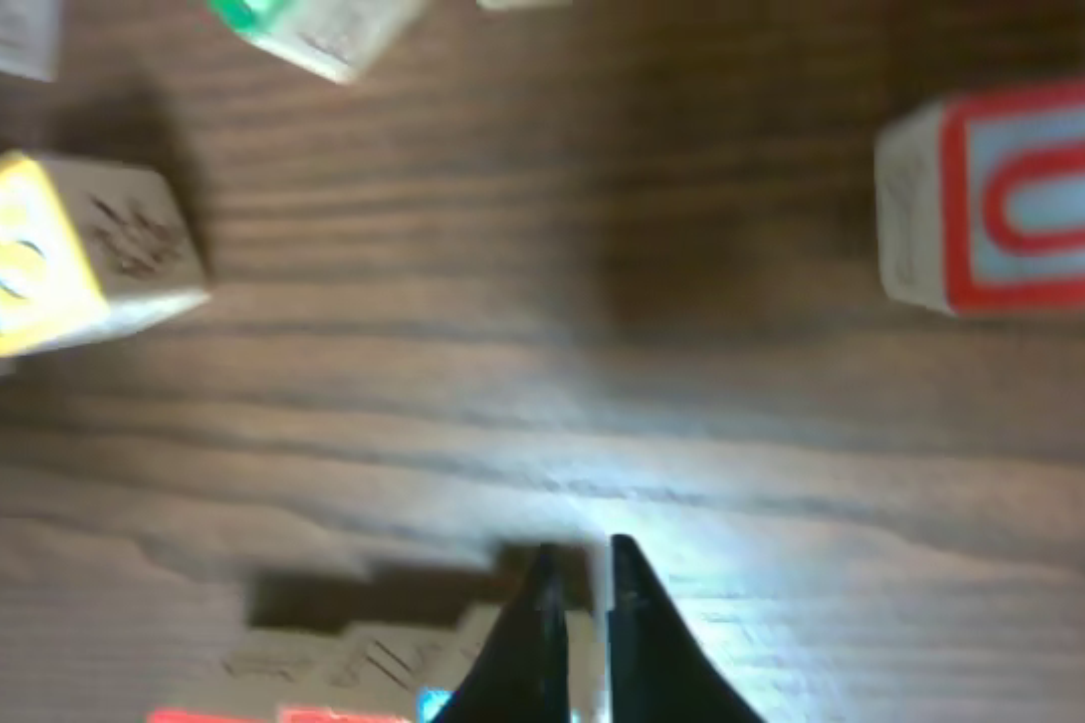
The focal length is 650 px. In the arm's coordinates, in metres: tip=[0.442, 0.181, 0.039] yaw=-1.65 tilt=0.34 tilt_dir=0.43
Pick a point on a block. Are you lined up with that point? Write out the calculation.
Block: at (1029, 173)
Where the gripper would land: (603, 493)
Gap right in the picture ~ 0.062 m
Gap up in the picture ~ 0.061 m
Picture right, in the arm's axes = (cos(yaw), sin(yaw)) = (cos(-1.65), sin(-1.65)) = (-0.079, -0.997)
Picture up, in the arm's axes = (-sin(yaw), cos(yaw)) = (0.997, -0.079)
Move = gap right * picture right + gap up * picture up = 0.062 * (-0.079, -0.997) + 0.061 * (0.997, -0.079) = (0.056, -0.067) m
New position = tip + move = (0.442, 0.181) + (0.056, -0.067) = (0.498, 0.114) m
Distance to move = sqrt(0.056**2 + (-0.067)**2) = 0.087 m
Lined up (within 0.02 m)? 0.087 >= 0.02, so no
